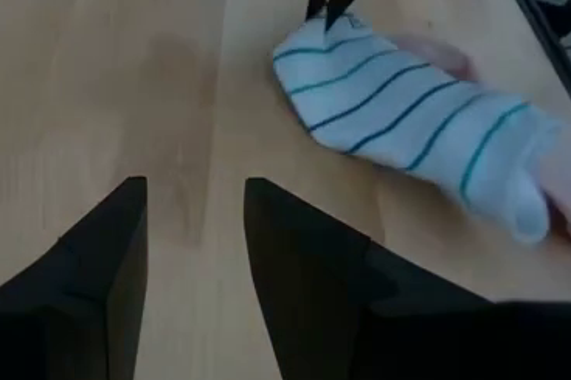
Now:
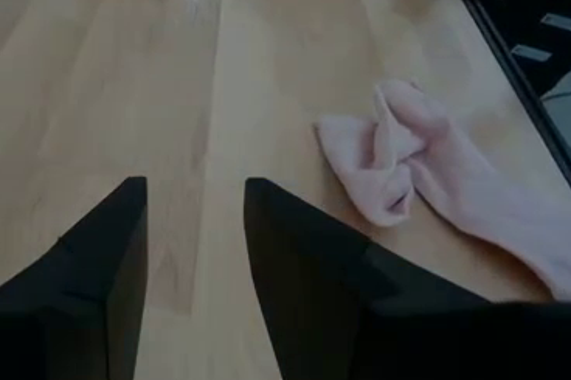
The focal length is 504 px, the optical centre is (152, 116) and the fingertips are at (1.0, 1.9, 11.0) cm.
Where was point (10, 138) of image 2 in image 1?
[9, 79]
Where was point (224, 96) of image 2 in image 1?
[233, 38]
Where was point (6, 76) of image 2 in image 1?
[6, 13]
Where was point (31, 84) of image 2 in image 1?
[32, 22]
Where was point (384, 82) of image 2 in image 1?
[401, 23]
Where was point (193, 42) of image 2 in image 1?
out of view
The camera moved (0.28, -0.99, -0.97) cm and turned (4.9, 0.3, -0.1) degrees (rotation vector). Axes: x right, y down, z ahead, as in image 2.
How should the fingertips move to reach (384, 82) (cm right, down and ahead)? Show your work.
Same point in image 1: (401, 23)
Lens distortion: small, but the shift is too small to rely on once the turn is undone
Depth ≈ 33.2 cm
Right of the camera = (x - centre x) * depth / focal length = (384 - 152) * 33.2 / 504 = 15.3 cm
Down from the camera = (y - centre y) * depth / focal length = (82 - 116) * 33.2 / 504 = -2.2 cm
Offset = (right, down, depth) - fingertips = (15.3, -2.2, 33.2) - (1.0, 1.9, 11.0) = (14.3, -4.1, 22.2) cm
Would closing now pinch that exact spot? no
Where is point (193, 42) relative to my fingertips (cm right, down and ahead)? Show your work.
Same point in image 1: out of view, so can't triangulate
Depth ≈ 34.3 cm
Right of the camera = (x - centre x) * depth / focal length = (193 - 152) * 34.3 / 504 = 2.8 cm
Down from the camera = (y - centre y) * depth / focal length = (42 - 116) * 34.3 / 504 = -5.0 cm
Offset = (right, down, depth) - fingertips = (2.8, -5.0, 34.3) - (1.0, 1.9, 11.0) = (1.8, -6.9, 23.3) cm
Would closing now pinch that exact spot? no
